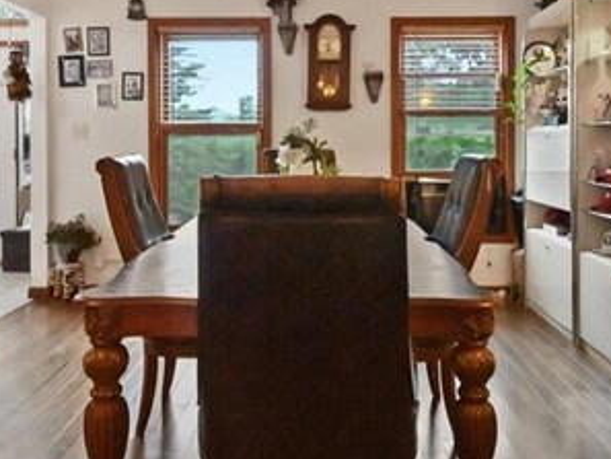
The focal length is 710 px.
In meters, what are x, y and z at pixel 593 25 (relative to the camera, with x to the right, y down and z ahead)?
(1.63, -1.15, 3.90)

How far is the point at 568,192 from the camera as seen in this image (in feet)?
13.6

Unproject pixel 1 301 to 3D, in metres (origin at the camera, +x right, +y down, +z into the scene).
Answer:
(-2.16, 0.50, 5.15)

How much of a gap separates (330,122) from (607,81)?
2.01 metres

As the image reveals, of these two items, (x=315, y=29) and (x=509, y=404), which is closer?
(x=509, y=404)

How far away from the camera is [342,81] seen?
5.15 meters

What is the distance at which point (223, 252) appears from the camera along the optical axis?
4.79 feet

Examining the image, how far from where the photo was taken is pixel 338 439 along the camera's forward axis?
1.53 m

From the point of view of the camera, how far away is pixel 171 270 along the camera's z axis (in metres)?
2.08

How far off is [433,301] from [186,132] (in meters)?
3.93

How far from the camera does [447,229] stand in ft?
9.62

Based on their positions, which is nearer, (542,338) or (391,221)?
(391,221)

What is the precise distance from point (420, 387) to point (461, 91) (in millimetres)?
2624

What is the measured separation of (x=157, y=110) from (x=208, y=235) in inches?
157

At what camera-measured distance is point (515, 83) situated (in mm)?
4973

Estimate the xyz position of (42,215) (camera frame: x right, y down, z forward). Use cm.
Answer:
(-193, -12, 526)

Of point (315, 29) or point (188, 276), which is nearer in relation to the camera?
point (188, 276)

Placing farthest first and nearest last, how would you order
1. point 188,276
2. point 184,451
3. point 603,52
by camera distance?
point 603,52 > point 184,451 > point 188,276

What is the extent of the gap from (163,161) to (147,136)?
0.72 ft

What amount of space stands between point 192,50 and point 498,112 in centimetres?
234

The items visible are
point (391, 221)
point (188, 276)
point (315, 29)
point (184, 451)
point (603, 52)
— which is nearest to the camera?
point (391, 221)

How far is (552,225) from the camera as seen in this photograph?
15.2 feet

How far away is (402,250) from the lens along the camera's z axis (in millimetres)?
1454
